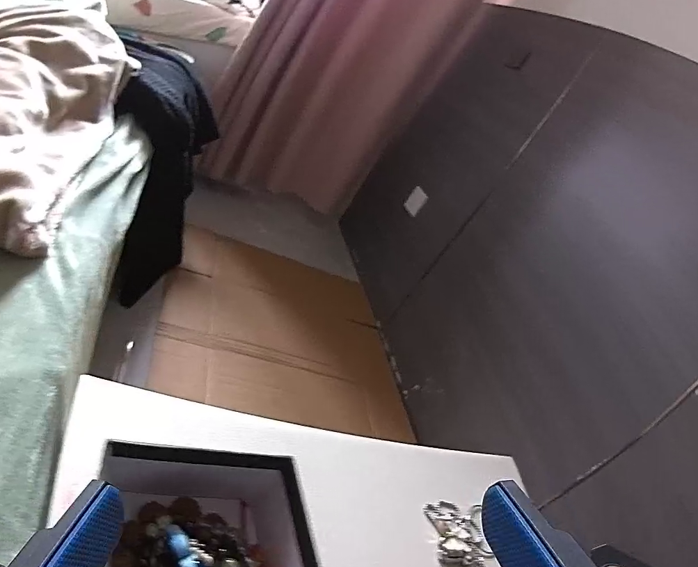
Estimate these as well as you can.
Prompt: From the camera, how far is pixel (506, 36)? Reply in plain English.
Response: Pixel (506, 36) sits 122.7 centimeters from the camera.

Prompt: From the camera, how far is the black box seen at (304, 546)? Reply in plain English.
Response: The black box seen at (304, 546) sits 18.5 centimeters from the camera.

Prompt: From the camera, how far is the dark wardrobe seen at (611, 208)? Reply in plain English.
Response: The dark wardrobe seen at (611, 208) sits 78.2 centimeters from the camera.

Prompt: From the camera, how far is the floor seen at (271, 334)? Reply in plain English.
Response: The floor seen at (271, 334) sits 108.2 centimeters from the camera.

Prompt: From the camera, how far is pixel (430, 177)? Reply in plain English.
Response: Pixel (430, 177) sits 138.3 centimeters from the camera.

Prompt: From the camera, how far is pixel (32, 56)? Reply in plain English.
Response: Pixel (32, 56) sits 40.9 centimeters from the camera.

